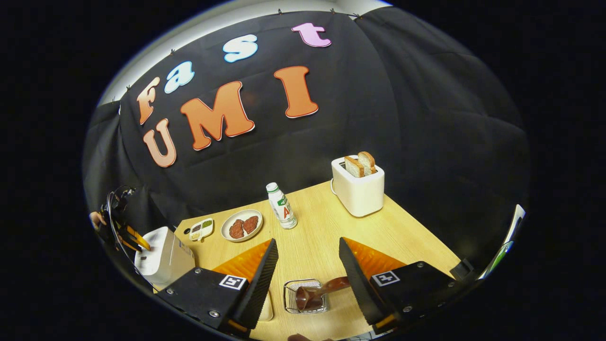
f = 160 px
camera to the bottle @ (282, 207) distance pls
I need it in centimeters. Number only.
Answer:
47.0
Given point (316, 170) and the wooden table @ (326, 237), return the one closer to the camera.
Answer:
wooden table @ (326, 237)
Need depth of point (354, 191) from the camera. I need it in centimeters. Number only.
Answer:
42.0
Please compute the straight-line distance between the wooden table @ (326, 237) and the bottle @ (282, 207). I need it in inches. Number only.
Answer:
6.9
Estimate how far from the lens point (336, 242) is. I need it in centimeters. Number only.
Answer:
40.1
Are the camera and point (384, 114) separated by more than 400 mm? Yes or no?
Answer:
yes
